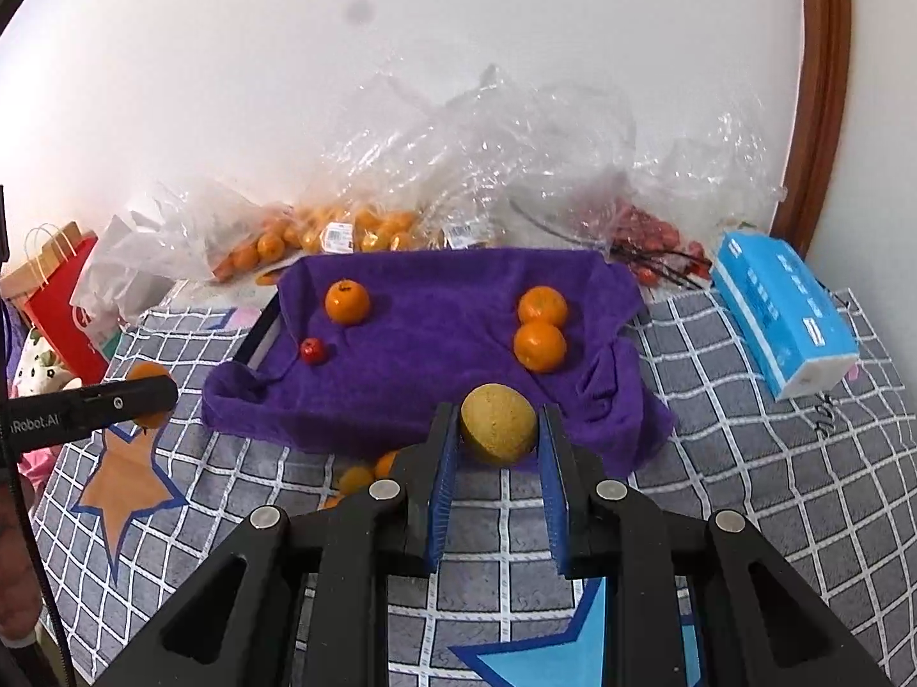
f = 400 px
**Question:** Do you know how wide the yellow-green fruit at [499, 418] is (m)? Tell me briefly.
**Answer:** 0.024 m, roughly.

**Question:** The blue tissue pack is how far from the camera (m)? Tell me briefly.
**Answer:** Estimated at 0.235 m.

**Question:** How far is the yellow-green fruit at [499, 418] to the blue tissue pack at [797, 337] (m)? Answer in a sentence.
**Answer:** They're about 0.261 m apart.

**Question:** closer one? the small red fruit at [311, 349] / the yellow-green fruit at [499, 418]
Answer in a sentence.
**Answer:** The yellow-green fruit is closest.

